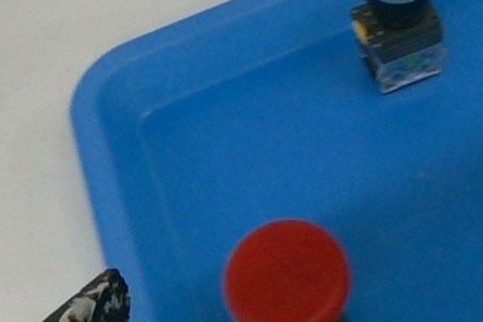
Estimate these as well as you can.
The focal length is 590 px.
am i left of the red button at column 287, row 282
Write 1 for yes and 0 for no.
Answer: 0
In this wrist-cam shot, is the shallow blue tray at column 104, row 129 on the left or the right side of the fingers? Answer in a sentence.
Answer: The side of the gripper that the shallow blue tray at column 104, row 129 is on is the left.
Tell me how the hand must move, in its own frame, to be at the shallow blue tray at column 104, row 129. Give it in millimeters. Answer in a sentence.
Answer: The TCP reaches the shallow blue tray at column 104, row 129 after a tool-frame translation of 113 mm left, 63 mm down and 169 mm forward.
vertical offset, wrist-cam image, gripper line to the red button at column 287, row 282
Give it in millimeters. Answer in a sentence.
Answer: The gripper-frame vertical offset from the gripper line to the red button at column 287, row 282 comes out to 56 mm down.
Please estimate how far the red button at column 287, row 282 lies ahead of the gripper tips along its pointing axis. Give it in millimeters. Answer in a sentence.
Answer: The red button at column 287, row 282 lies ahead of the gripper tips, along the gripper axis, by 58 mm.
